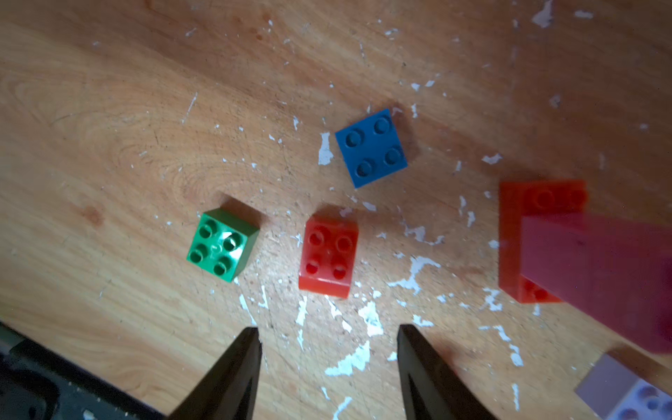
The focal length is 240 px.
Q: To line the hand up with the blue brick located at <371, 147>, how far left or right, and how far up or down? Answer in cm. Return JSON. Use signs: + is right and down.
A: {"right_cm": 2.3, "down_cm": -5.6}
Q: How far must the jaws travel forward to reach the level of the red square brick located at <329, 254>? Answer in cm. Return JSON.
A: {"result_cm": 5.0}
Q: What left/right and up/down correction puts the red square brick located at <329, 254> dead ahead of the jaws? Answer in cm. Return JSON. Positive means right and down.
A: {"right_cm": -0.1, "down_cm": -0.1}
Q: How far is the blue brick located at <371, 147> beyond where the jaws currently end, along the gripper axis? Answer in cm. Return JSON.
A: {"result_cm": 6.8}
